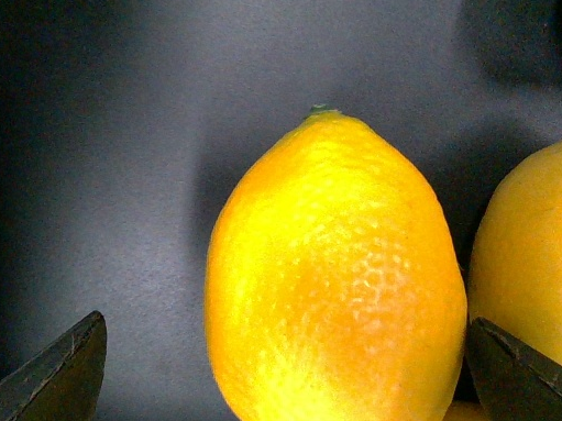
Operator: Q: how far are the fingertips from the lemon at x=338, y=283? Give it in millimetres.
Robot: About 25 mm.
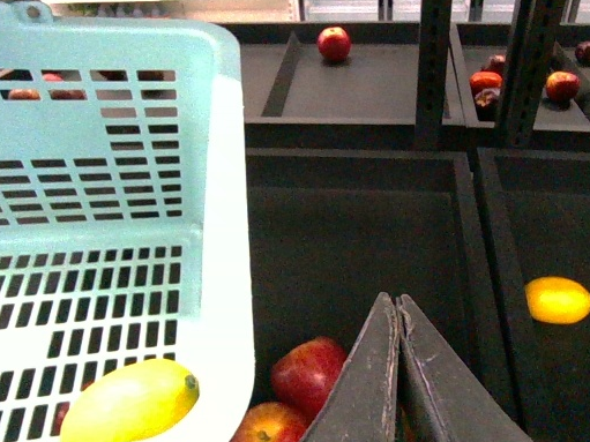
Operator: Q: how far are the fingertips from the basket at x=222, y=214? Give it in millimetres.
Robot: About 137 mm.
